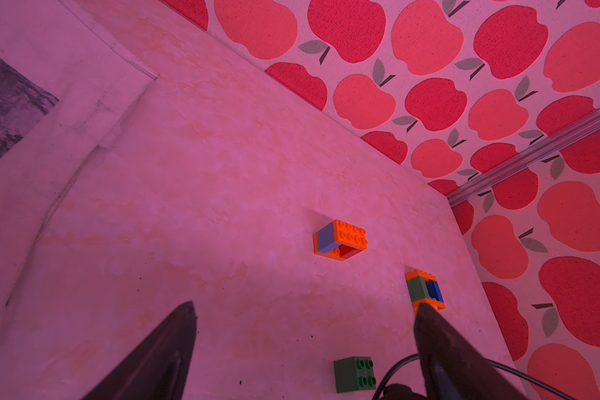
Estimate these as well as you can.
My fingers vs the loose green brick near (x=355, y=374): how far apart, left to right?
6.1 centimetres to the right

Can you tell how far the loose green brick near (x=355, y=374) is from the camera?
33.1 centimetres

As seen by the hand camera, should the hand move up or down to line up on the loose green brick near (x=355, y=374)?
Down

